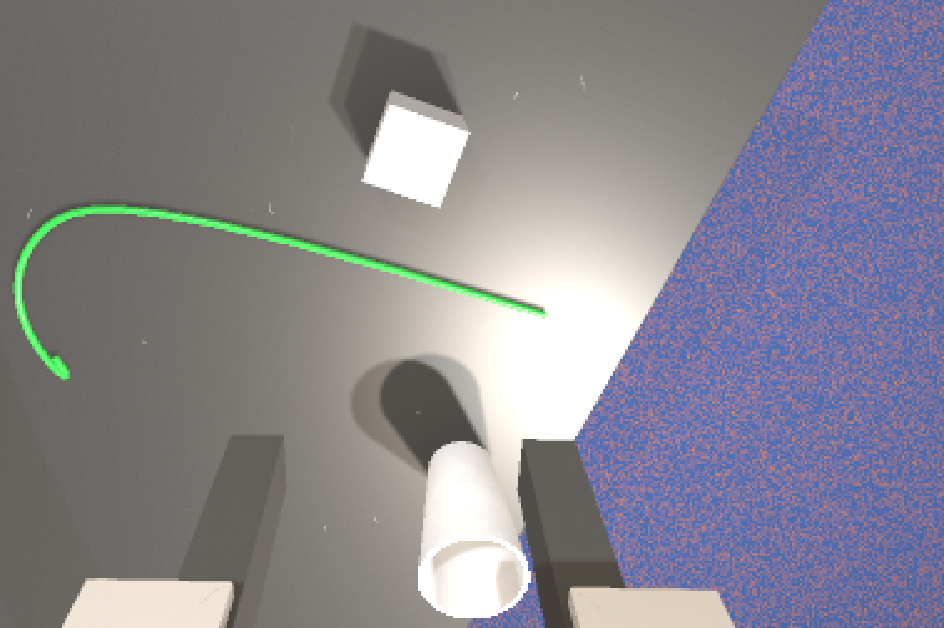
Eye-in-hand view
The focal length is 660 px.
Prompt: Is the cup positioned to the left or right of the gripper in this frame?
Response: right

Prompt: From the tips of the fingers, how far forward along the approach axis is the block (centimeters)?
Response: 27.3

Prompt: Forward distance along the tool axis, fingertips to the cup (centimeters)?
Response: 23.3

